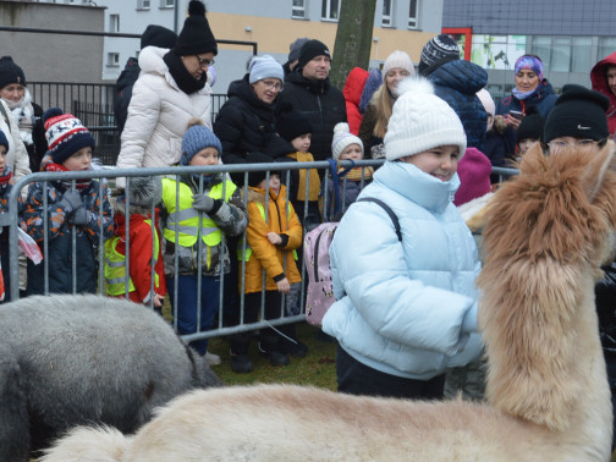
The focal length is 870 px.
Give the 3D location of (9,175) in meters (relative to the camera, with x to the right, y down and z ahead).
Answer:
(-1.91, -0.35, 5.57)

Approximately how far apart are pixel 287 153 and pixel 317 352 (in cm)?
176

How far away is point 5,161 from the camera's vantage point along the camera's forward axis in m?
5.49

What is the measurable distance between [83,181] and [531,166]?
390 cm

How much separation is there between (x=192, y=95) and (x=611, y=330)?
14.9ft

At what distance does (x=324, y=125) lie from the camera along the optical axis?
8355 millimetres

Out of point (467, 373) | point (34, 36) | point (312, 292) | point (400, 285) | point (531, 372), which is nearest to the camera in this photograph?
point (531, 372)

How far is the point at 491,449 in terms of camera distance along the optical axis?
2211mm

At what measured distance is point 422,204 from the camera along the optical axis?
3116 mm

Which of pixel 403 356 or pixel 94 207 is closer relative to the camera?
pixel 403 356

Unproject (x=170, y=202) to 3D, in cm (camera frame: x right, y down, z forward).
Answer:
(-98, -20, 621)

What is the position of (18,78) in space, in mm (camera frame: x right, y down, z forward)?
(-2759, -1448, 8384)

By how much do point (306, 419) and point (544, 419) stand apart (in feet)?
2.07

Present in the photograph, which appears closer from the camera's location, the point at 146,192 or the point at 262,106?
the point at 146,192

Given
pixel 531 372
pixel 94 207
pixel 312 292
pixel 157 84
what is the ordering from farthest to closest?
pixel 157 84, pixel 94 207, pixel 312 292, pixel 531 372

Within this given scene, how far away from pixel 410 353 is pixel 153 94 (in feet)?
14.9

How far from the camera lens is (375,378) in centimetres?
318

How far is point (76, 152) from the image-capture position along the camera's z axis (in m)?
5.90

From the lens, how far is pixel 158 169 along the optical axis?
227 inches

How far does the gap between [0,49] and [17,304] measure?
24.1 m

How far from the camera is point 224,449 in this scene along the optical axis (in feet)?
6.85

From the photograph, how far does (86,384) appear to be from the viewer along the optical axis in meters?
3.30

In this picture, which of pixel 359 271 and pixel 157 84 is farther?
pixel 157 84
